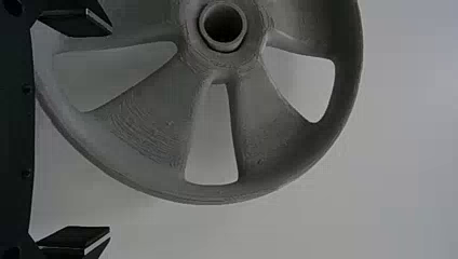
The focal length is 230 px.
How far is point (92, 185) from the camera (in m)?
0.272
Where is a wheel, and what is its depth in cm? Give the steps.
Position in the image: (131, 135)
Endpoints: (40, 101), (353, 101)
Size in pixels = 353 - 40 = 313 px
Physical size ≈ 24.5 cm
Distance from the camera = focal length × physical size / size in pixels = 230 × 24.5 / 313 = 18.0 cm
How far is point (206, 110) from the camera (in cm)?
29.4
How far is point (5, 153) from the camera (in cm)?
7.3
